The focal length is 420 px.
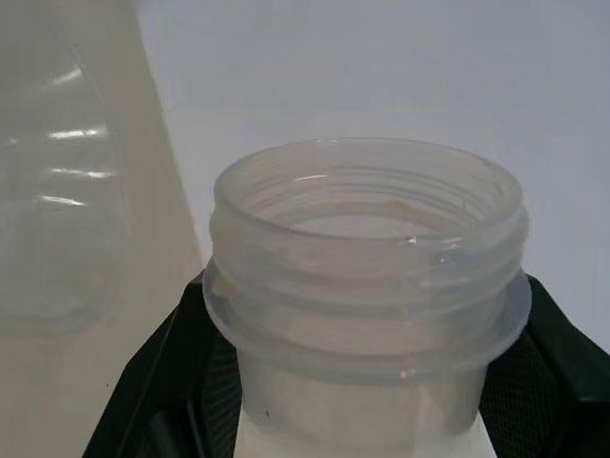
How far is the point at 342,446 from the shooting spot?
0.07 metres

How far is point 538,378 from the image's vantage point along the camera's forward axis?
0.207 ft

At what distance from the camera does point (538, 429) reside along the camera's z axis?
64 mm

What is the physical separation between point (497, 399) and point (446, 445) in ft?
0.04

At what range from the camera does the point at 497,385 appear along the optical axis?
7.3 centimetres

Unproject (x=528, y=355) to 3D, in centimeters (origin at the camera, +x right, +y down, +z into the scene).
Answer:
(3.5, 2.0, 6.5)

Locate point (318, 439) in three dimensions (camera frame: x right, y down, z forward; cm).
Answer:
(0.2, 3.7, 7.4)

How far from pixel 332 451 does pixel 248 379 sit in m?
0.02

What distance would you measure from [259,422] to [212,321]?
2.4cm

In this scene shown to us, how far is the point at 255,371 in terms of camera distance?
0.07 meters

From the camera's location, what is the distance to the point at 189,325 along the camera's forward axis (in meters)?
0.07

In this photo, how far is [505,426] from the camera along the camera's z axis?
0.232 feet

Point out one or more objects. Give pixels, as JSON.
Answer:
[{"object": "tilted clear flask", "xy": [368, 287]}]

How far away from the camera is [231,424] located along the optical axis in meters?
0.07
